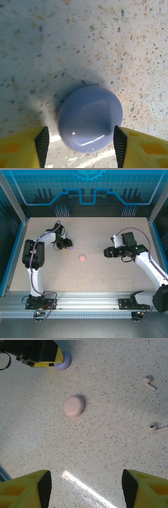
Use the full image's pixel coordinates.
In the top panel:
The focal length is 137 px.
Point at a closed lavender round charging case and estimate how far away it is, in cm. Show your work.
Location: (90, 117)
Opposite edges: (71, 148), (106, 88)
Size in pixels = sqrt((106 - 71)**2 + (148 - 88)**2) = 69 px
Actual size ~ 4.7 cm
Distance from the camera = focal length * actual size / size in pixels = 137 * 4.7 / 69 = 9.3 cm
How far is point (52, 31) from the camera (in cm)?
8.3
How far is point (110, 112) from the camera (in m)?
0.092
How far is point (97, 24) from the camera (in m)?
0.093
